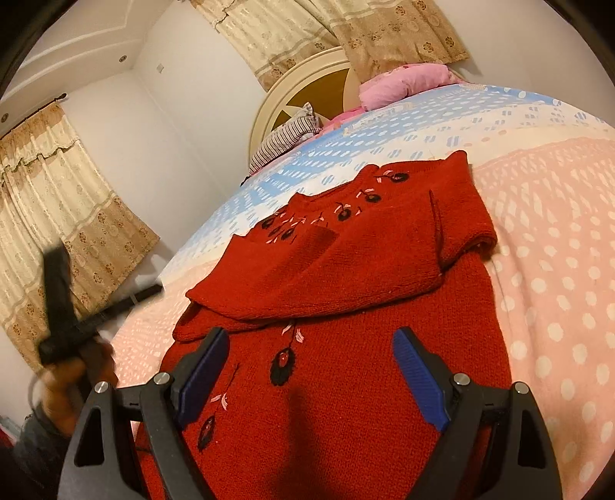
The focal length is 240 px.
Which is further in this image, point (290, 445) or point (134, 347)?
point (134, 347)

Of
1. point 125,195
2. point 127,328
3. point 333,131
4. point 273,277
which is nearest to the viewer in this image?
point 273,277

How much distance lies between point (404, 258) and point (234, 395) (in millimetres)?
158

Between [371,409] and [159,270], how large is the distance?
2000 millimetres

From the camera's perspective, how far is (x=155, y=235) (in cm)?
159.6

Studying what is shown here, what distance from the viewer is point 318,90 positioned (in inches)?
54.24

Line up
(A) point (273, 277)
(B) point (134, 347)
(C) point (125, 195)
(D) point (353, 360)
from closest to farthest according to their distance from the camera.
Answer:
(D) point (353, 360)
(A) point (273, 277)
(B) point (134, 347)
(C) point (125, 195)

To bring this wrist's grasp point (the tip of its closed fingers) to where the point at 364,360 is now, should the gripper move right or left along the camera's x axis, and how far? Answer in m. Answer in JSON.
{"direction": "right", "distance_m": 0.030}

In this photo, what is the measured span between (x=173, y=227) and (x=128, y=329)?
57.36 inches

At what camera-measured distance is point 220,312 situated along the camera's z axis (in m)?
0.233

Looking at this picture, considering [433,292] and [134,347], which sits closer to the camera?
[433,292]

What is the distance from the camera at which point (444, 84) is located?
2.500 ft

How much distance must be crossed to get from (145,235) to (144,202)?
0.318m

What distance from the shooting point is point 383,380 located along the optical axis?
10.7 centimetres

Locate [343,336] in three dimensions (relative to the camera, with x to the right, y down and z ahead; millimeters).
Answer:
(21, 45, 144)

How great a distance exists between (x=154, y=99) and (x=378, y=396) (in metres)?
2.987

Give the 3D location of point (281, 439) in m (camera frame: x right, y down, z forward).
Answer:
(-0.016, 0.099, 0.109)

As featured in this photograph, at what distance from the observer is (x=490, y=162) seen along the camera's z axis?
197 mm

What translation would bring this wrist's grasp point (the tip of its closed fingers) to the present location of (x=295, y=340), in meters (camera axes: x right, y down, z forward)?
(-0.011, 0.018, 0.037)

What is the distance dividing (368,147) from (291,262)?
0.407m

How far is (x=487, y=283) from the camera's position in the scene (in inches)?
4.20

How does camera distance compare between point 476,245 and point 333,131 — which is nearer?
point 476,245

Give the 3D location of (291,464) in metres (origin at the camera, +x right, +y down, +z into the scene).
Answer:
(-0.010, 0.105, 0.093)

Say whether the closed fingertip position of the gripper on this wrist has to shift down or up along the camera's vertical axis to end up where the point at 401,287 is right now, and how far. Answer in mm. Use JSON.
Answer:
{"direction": "up", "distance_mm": 23}

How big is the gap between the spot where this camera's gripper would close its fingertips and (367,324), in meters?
0.037

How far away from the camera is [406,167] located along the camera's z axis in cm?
28.3

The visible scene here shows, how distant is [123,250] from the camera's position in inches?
54.37
